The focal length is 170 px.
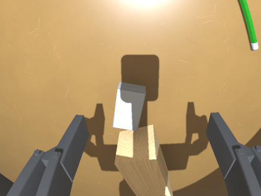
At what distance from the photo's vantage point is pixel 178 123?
24.9 cm

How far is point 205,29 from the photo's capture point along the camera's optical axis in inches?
7.01

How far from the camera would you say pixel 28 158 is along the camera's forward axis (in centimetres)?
33.0

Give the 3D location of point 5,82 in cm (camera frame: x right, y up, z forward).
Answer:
(-22.0, 2.5, 23.4)

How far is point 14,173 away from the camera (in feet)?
1.256

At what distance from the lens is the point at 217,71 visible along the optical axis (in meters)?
0.203

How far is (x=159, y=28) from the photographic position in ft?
0.601

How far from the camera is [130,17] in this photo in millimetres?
180

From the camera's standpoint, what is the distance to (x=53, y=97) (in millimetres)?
241

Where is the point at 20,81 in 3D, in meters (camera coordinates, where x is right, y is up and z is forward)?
(-0.180, 0.026, 0.231)

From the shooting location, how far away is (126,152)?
0.712 ft

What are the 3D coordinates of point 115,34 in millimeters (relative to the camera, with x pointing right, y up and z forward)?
(-20, 76, 191)

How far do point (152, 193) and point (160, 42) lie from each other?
9.04 inches
